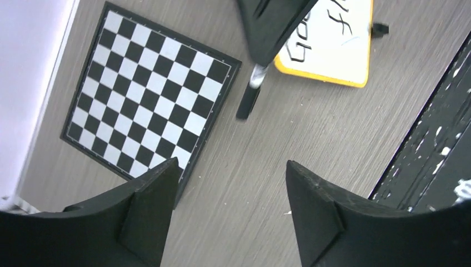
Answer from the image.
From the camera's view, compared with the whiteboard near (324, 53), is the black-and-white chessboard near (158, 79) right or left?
left

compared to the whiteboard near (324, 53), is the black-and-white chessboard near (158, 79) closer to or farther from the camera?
farther

